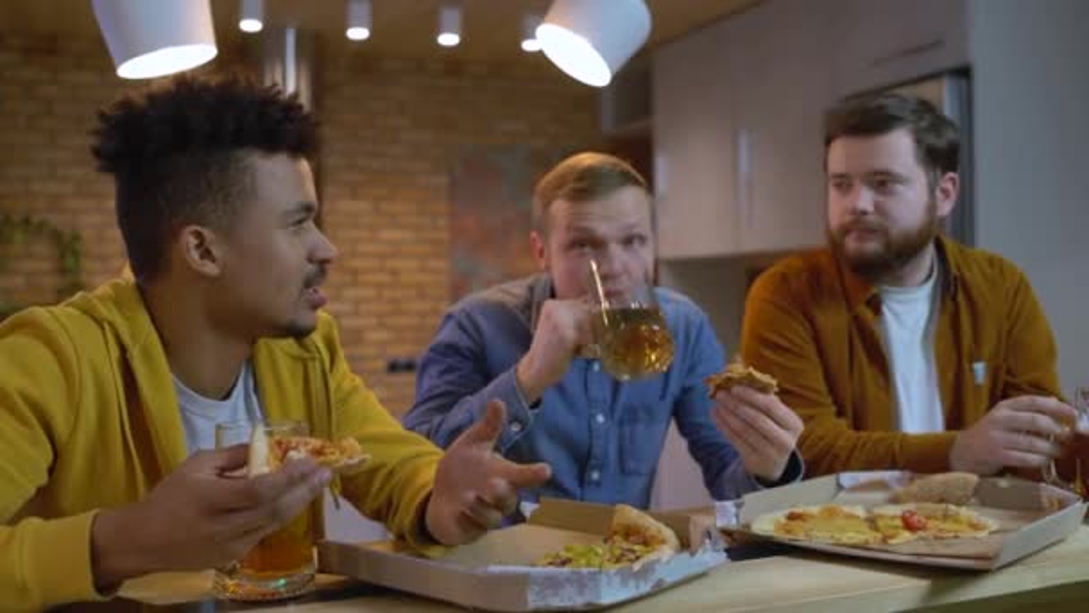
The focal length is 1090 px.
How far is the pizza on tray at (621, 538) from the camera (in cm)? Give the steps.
Edge pixels: (547, 555), (675, 552)
Actual size ≈ 14.7 cm
Apparent size = √((675 - 547)² + (555 - 552)²) = 128 px
Depth = focal length × actual size / apparent size = 1090 × 14.7 / 128 = 125.2 cm
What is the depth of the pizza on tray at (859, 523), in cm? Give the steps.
Edge pixels: (751, 525), (994, 523)
Actual size ≈ 32.2 cm
Apparent size = √((994 - 751)² + (525 - 523)²) = 243 px
Depth = focal length × actual size / apparent size = 1090 × 32.2 / 243 = 144.4 cm
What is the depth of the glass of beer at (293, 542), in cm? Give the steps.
Edge pixels: (266, 425), (265, 601)
Actual size ≈ 19.6 cm
Apparent size = √((266 - 265)² + (601 - 425)²) = 176 px
Depth = focal length × actual size / apparent size = 1090 × 19.6 / 176 = 121.4 cm
